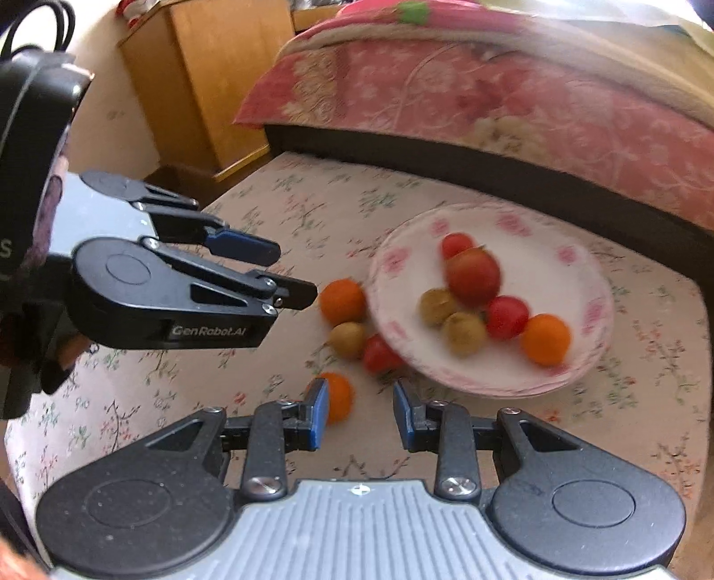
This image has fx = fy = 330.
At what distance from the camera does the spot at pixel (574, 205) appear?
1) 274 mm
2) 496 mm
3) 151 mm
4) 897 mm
1

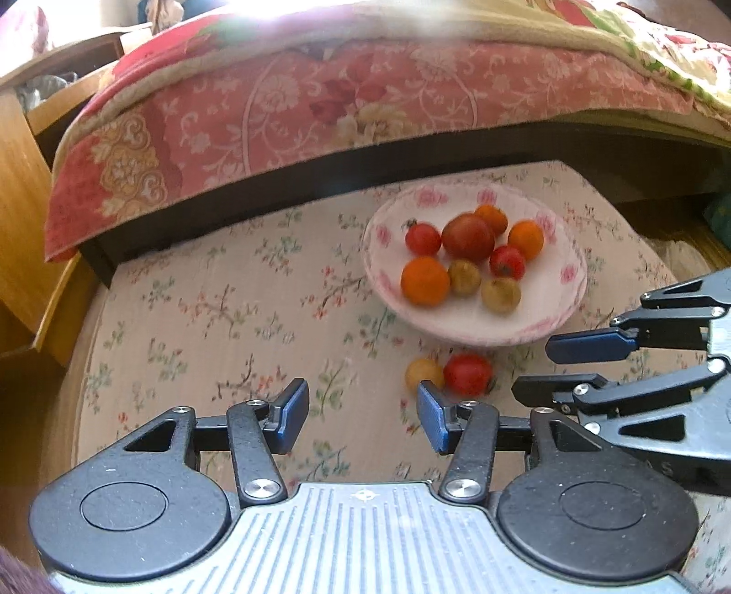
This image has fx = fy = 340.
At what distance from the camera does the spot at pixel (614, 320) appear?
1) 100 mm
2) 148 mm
2

